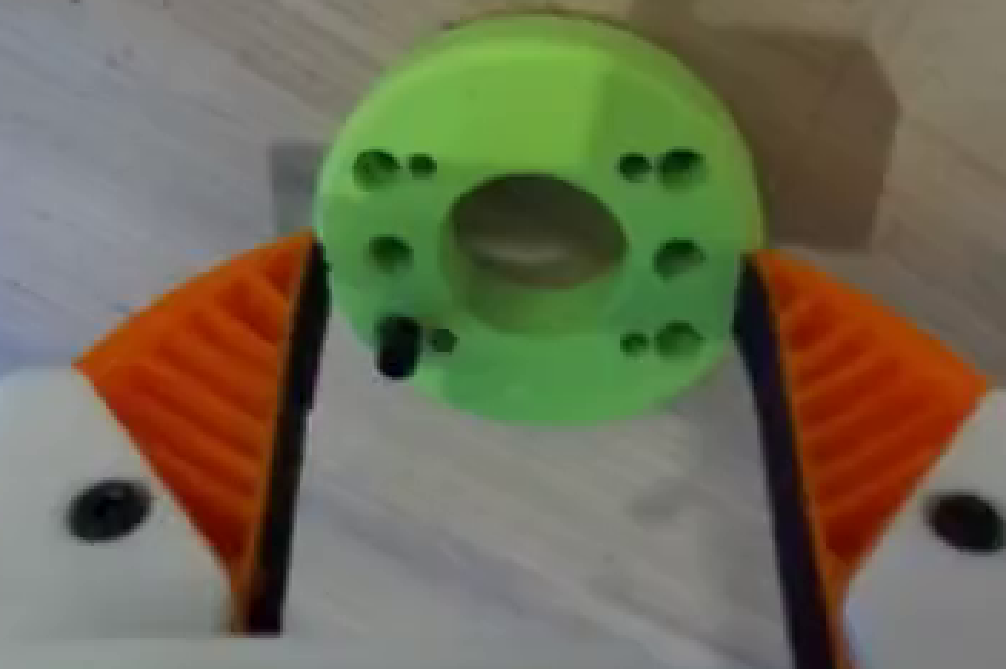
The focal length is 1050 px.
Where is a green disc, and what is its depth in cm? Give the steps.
Position in the image: (553, 307)
Endpoints: (315, 220), (761, 220)
Size in pixels = 761 - 315 = 446 px
Real size ≈ 8.6 cm
Distance = focal length * real size / size in pixels = 1050 * 8.6 / 446 = 20.2 cm
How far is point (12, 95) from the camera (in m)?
0.227
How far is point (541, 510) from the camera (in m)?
0.268
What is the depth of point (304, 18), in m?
0.210
